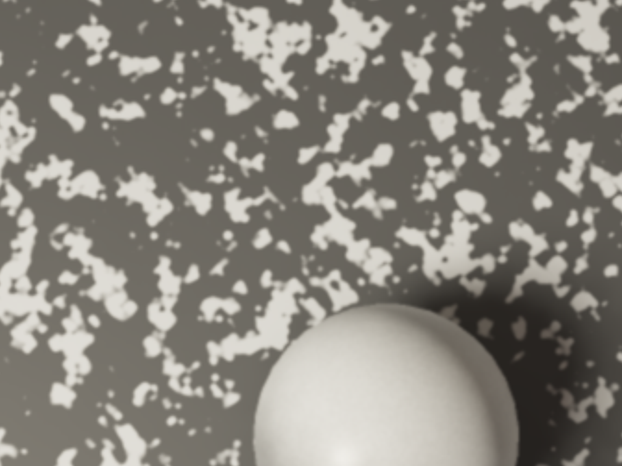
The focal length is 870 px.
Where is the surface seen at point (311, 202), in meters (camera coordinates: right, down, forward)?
(0.000, -0.006, 0.186)

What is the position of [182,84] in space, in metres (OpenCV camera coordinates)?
(-0.027, -0.032, 0.193)

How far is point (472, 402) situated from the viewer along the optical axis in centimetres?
13.5

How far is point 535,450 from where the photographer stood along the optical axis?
0.17 metres

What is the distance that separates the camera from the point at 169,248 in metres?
0.19

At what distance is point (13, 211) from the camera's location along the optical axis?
0.621 ft

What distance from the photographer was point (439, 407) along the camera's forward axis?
0.432 ft

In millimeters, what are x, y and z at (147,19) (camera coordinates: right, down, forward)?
(-35, -46, 197)

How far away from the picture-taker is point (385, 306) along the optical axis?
5.92 inches

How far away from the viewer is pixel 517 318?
0.585 feet

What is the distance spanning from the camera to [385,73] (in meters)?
0.19

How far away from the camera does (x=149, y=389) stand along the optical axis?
0.18 meters
